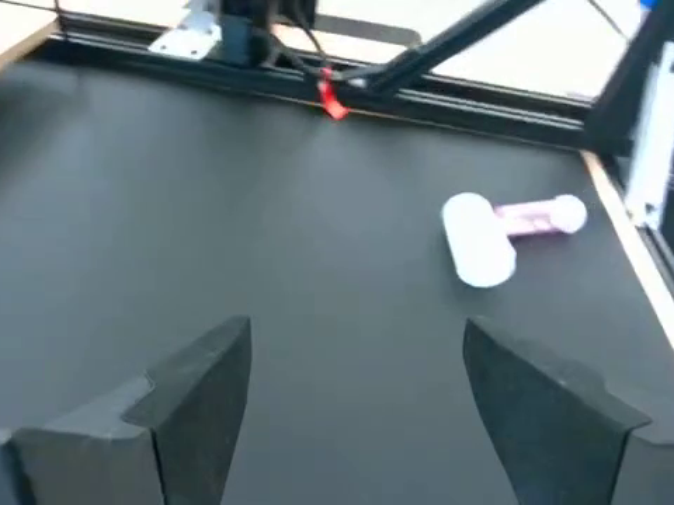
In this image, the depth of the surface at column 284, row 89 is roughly 43.5 centimeters.
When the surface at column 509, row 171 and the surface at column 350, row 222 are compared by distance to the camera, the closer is the surface at column 350, row 222.
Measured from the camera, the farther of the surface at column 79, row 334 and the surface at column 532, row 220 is the surface at column 532, row 220.
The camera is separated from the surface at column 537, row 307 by 29.8 centimeters.
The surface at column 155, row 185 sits 32.4 centimeters from the camera.
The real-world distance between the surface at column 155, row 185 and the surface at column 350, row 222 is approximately 14.4 centimeters.
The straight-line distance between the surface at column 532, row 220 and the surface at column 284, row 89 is 25.5 centimeters.
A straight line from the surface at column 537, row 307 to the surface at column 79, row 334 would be 27.3 centimeters long.
